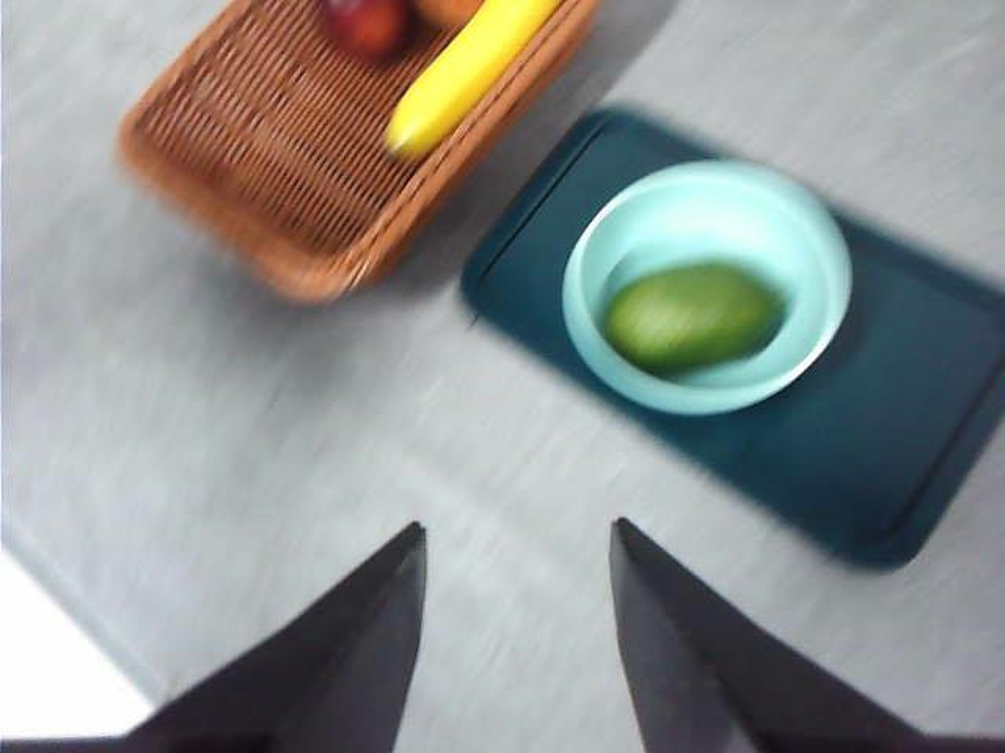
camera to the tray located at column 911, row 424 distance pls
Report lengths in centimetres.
Approximately 33.8 centimetres.
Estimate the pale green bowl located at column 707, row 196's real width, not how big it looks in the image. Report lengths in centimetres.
Best guess: 12.7 centimetres.
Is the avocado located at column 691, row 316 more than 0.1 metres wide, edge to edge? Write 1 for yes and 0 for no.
0
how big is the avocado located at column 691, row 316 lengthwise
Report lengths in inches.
Looks like 3.0 inches.
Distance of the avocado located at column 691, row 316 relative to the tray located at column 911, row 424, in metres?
Roughly 0.121 metres in a straight line.
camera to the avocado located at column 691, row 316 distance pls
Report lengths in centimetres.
Approximately 32.0 centimetres.
